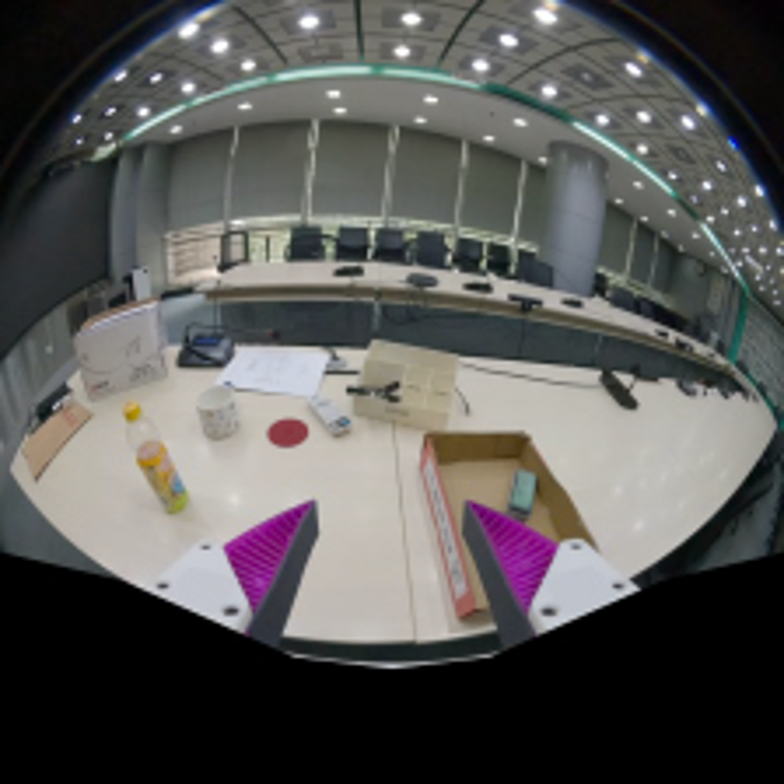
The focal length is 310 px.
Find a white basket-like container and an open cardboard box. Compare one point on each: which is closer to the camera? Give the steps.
White basket-like container: pixel (411, 379), depth ~ 73.0 cm
Open cardboard box: pixel (495, 484), depth ~ 54.6 cm
Comparison: 54.6 < 73.0
Answer: open cardboard box
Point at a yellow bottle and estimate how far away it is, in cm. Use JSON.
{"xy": [159, 467], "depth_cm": 34.9}
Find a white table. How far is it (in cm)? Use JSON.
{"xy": [369, 491], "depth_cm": 51.5}
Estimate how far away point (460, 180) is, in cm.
459.8
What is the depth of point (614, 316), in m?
2.297
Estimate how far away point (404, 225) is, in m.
4.934
